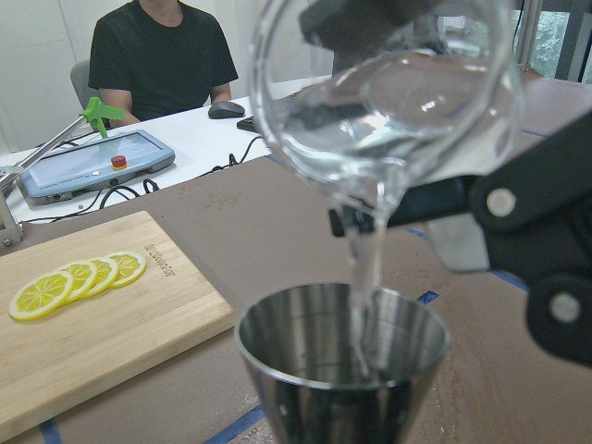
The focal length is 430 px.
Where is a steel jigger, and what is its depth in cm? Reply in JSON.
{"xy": [343, 369], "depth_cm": 20.5}
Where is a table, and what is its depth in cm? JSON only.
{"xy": [205, 141], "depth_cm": 109.1}
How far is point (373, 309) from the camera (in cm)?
15.6
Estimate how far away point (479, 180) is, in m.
0.083
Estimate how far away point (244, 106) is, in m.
1.318
